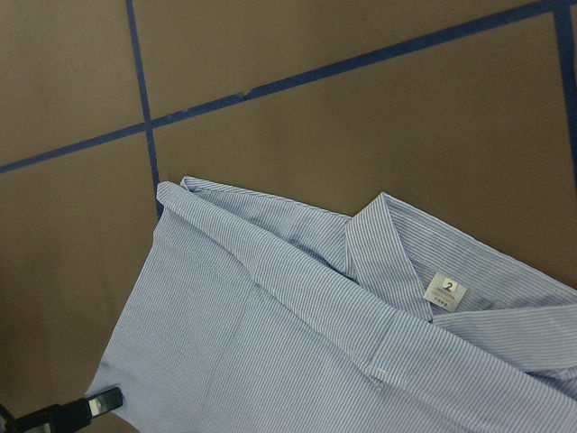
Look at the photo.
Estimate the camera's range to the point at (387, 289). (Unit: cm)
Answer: Depth: 34.8 cm.
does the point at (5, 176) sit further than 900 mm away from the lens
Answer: No
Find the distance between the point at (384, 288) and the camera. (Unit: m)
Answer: Close to 0.350 m.
